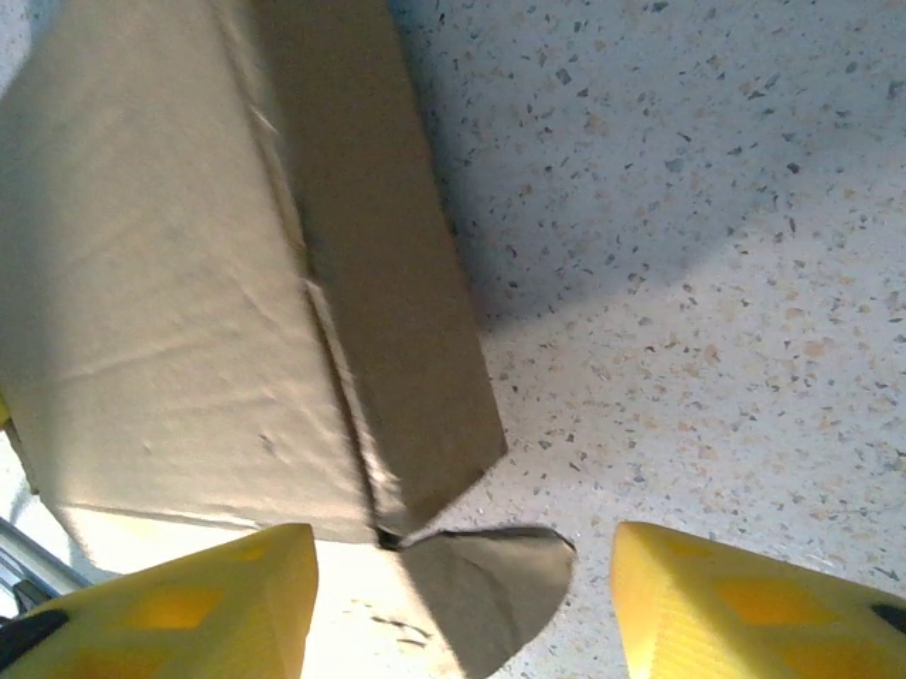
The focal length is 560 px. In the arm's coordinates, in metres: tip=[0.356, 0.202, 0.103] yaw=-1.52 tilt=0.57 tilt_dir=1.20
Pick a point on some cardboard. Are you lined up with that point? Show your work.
Cardboard: at (241, 350)
Going straight down, the gripper lands at: (613, 395)
Gap right in the picture ≈ -0.074 m
Gap up in the picture ≈ 0.023 m
Picture right, in the arm's axes = (cos(yaw), sin(yaw)) = (cos(-1.52), sin(-1.52)) = (0.051, -0.999)
Picture up, in the arm's axes = (-sin(yaw), cos(yaw)) = (0.999, 0.051)
Move = gap right · picture right + gap up · picture up = -0.074 · (0.051, -0.999) + 0.023 · (0.999, 0.051) = (0.019, 0.075) m
Goal = tip + move = (0.356, 0.202) + (0.019, 0.075) = (0.375, 0.277) m
Distance to move = √(0.019² + 0.075²) = 0.077 m
Lined up (within 0.02 m)? 0.077 ≥ 0.02, so no
